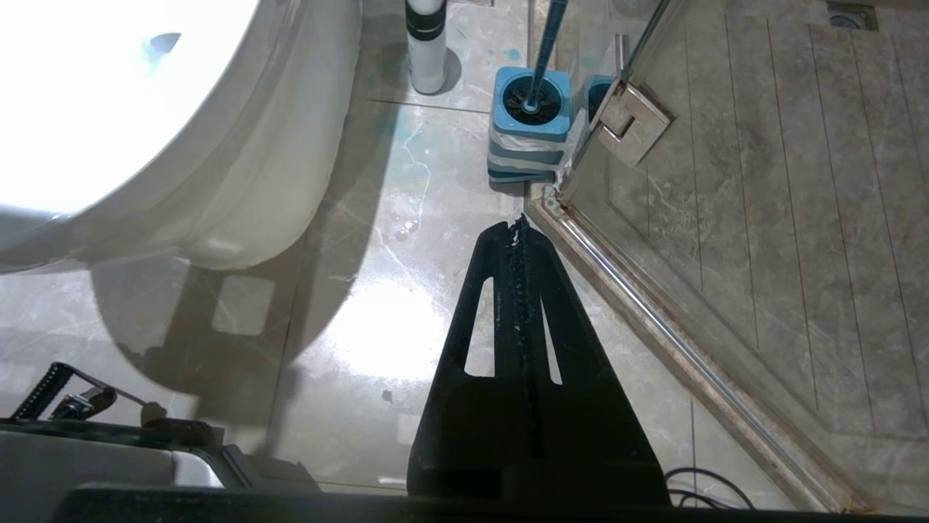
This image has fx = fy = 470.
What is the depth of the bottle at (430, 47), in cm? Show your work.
True span ≈ 5.9 cm
Endpoints: (408, 47), (446, 47)
Span in the image = 446 − 408 = 38 px
Depth = focal length × true span ÷ span in the image = 470 × 5.9 ÷ 38 = 73.0 cm
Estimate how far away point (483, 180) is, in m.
0.758
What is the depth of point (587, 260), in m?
0.675
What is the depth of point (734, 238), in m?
0.515
